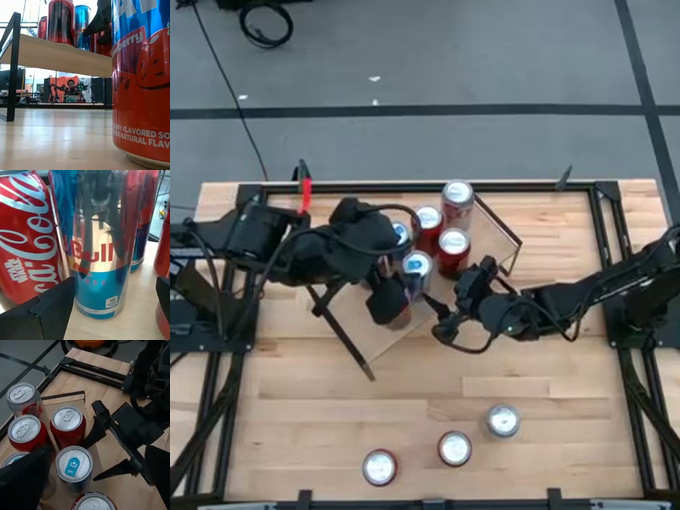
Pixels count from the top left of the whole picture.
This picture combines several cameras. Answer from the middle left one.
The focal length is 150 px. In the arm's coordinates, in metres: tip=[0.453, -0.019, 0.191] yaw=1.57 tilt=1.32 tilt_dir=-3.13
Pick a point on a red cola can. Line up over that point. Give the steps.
Red cola can: pixel (5, 231)
Spot straight below the gripper: (118, 282)
Error right in the picture ≈ -0.067 m
Error up in the picture ≈ 0.003 m
Picture right, in the arm's axes = (cos(yaw), sin(yaw)) = (cos(1.57), sin(1.57)) = (0.001, 1.000)
Picture up, in the arm's axes = (-sin(yaw), cos(yaw)) = (-1.000, 0.001)
Move = error right × picture right + error up × picture up = -0.067 × (0.001, 1.000) + 0.003 × (-1.000, 0.001) = (-0.003, -0.067) m
New position = tip + move = (0.453, -0.019) + (-0.003, -0.067) = (0.450, -0.086) m
Length of the move = √((-0.003)² + (-0.067)²) = 0.067 m
Lined up before moving (within 0.02 m)? 0.067 ≥ 0.02, so no
